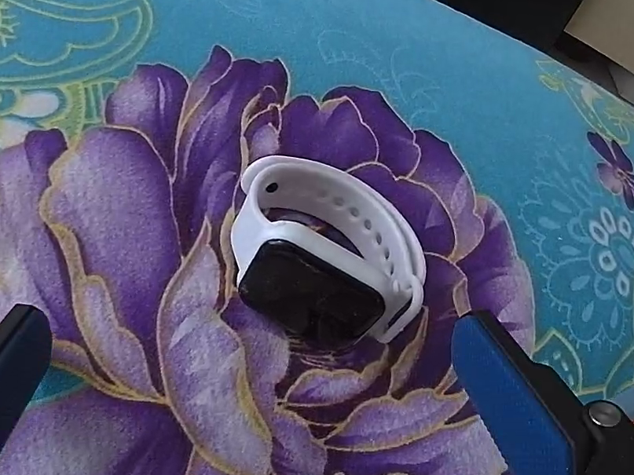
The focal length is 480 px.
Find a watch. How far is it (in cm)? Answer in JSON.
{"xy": [322, 250], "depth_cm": 11.7}
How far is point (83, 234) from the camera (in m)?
0.135
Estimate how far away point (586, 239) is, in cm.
17.2
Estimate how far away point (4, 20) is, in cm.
18.0
